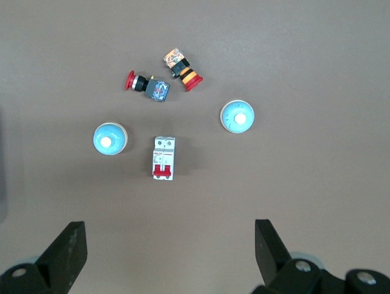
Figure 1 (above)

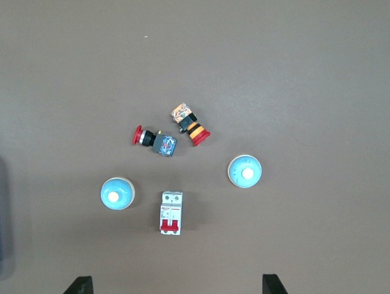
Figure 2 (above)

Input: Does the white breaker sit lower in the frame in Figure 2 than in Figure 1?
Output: yes
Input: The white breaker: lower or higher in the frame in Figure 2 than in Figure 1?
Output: lower
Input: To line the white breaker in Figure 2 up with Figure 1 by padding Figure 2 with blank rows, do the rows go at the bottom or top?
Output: bottom
